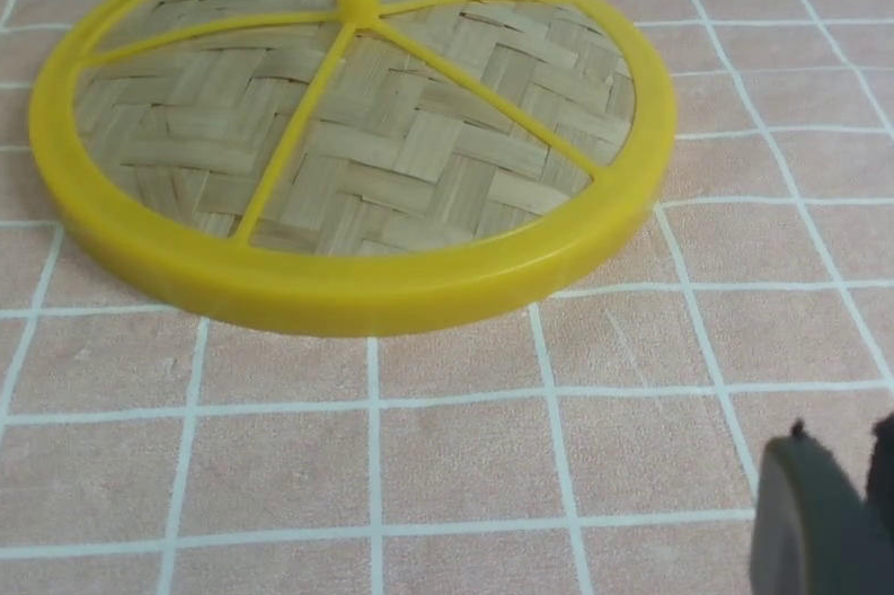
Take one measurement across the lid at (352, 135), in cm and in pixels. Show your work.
Actual size ≈ 20.9 cm
Endpoints: (32, 135), (671, 135)
Apparent size = 671 - 32 = 639 px
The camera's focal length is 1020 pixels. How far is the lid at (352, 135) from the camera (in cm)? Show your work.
Depth = focal length * actual size / apparent size = 1020 * 20.9 / 639 = 33.4 cm
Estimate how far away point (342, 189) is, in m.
0.305
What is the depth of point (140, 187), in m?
0.309
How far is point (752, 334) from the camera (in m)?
0.299
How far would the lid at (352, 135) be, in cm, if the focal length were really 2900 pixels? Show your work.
Depth = focal length * actual size / apparent size = 2900 * 20.9 / 639 = 94.9 cm
